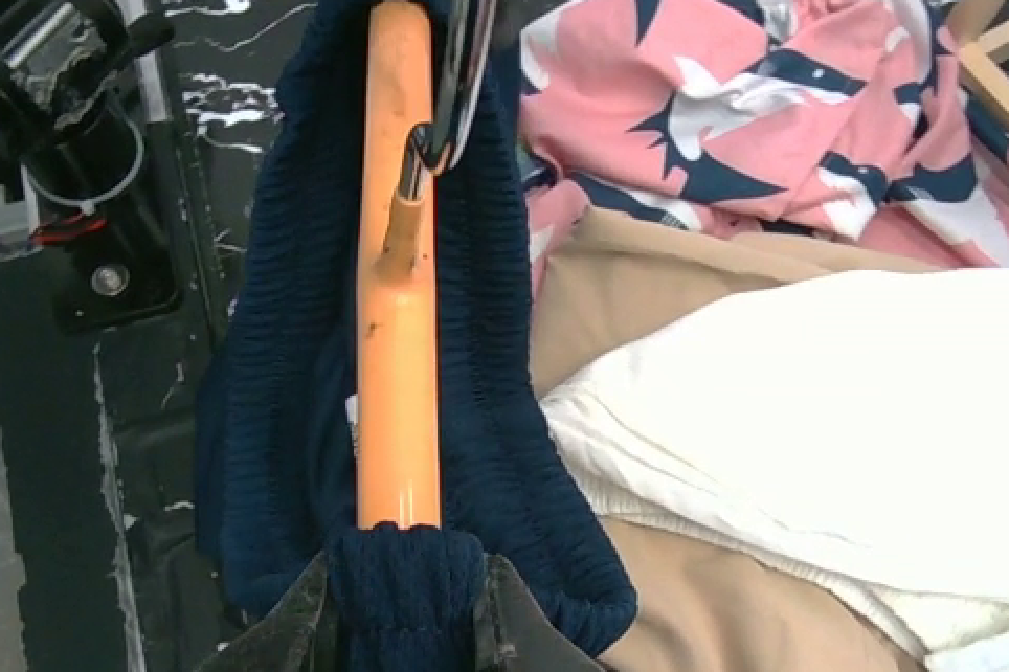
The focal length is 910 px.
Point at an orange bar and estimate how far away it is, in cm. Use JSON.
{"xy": [398, 275], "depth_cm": 13.5}
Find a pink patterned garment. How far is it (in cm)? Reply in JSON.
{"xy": [742, 103], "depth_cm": 47.1}
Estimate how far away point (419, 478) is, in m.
0.125
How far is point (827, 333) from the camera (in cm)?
41.9
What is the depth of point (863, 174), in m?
0.468
